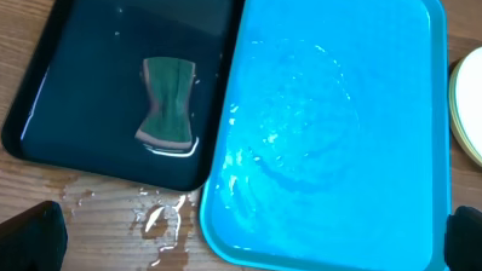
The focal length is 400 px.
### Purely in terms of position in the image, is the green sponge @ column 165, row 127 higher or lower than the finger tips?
higher

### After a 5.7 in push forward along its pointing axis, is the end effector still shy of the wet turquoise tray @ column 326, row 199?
yep

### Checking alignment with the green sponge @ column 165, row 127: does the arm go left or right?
left

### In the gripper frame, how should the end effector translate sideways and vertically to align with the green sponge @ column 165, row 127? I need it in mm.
left: 91 mm, down: 138 mm

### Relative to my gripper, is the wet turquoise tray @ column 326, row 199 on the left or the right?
right

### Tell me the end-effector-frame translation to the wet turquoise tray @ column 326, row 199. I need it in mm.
right: 78 mm, down: 238 mm, forward: 270 mm

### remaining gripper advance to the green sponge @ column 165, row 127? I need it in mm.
261 mm

